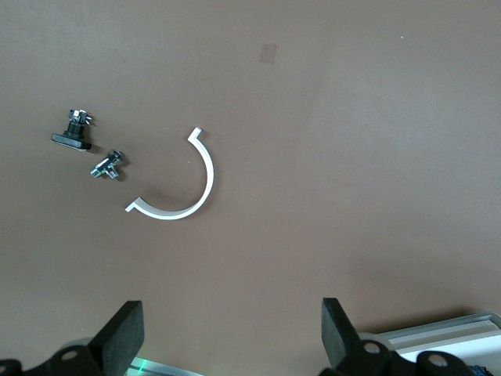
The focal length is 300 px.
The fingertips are 0.384 m off the table.
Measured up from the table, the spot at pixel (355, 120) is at 0.000 m.
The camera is 0.529 m above the table.
